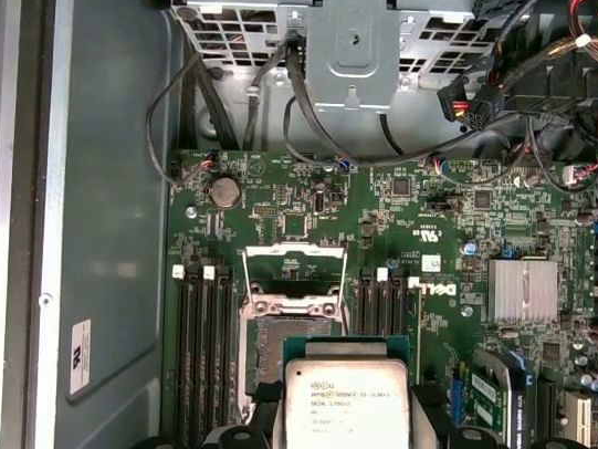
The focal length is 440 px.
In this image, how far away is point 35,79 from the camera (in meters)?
0.159

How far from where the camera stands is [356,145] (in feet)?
1.048

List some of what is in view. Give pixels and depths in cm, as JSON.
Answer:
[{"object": "cpu cover", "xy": [291, 307], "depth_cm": 30.0}]

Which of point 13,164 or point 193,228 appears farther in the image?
point 193,228

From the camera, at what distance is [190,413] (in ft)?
0.995

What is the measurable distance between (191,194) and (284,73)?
109 millimetres

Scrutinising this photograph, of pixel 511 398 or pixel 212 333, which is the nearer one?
pixel 511 398

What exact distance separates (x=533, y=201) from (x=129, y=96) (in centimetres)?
27.3

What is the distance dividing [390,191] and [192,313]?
16.2 centimetres

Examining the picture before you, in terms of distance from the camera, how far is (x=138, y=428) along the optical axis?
0.922ft

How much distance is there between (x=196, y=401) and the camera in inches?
11.90

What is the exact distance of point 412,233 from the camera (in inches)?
12.05

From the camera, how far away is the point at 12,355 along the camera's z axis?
15.6 centimetres

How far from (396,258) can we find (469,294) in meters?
0.058

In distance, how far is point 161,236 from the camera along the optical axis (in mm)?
303

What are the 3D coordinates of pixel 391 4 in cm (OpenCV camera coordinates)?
(5.1, -11.9, 23.5)

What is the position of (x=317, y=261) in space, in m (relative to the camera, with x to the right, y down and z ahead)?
(0.013, 0.026, 0.306)

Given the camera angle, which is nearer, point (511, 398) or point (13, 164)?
point (13, 164)
